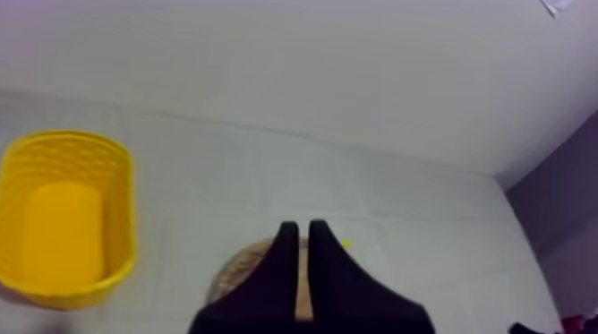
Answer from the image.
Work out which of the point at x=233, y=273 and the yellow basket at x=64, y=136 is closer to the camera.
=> the yellow basket
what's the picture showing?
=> A blurry wrist-camera view of a pale surface with a yellow basket on the left and a round brownish object partly hidden behind the dark gripper fingers.
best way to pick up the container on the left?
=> Grip it by the rim.
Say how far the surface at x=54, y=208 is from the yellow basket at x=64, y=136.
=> about 11.6 centimetres
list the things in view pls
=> A yellow basket, a round brownish object, a small yellow bit, some dark items at the lower right and the gripper's dark fingers.
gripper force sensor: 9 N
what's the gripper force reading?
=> 9 N
